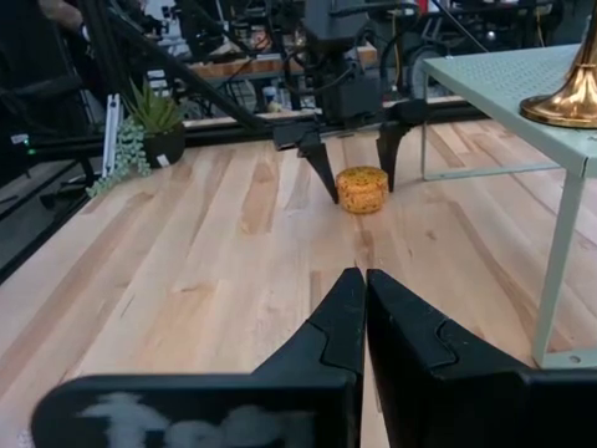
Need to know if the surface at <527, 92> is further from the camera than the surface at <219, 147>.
no
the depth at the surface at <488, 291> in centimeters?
33 cm
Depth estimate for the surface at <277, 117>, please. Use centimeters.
78 cm
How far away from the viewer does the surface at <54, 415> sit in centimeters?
4 cm
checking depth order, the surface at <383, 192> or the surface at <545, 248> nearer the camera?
the surface at <545, 248>
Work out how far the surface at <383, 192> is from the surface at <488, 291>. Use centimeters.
17 cm
